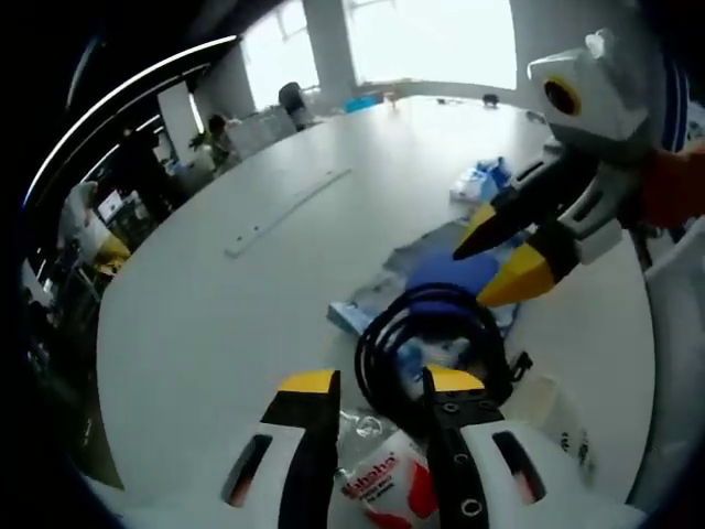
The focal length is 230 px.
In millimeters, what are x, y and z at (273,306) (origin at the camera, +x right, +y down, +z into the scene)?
(-110, 38, 236)

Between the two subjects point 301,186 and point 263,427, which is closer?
point 263,427

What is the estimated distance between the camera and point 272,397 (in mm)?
167

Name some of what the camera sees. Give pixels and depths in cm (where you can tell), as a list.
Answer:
- white desk (220, 320): 23.2 cm
- clear plastic bottle (380, 486)
- blue-white plastic bag (369, 320)

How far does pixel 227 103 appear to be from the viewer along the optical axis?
313.5cm

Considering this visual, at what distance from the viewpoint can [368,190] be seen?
1.241 feet

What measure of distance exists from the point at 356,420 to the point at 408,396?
0.133ft

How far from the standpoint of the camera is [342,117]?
1004 mm

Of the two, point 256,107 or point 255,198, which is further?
point 256,107

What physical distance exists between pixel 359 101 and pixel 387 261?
5.791ft

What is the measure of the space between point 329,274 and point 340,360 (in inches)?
4.03

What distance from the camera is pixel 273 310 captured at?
0.23m

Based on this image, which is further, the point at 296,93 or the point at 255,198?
the point at 296,93

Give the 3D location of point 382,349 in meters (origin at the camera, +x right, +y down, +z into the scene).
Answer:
(0.005, 0.054, 0.155)

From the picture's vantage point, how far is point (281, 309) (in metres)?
0.23

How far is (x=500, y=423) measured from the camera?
0.202ft

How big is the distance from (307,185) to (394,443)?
1.477ft

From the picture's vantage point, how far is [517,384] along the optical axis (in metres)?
0.15
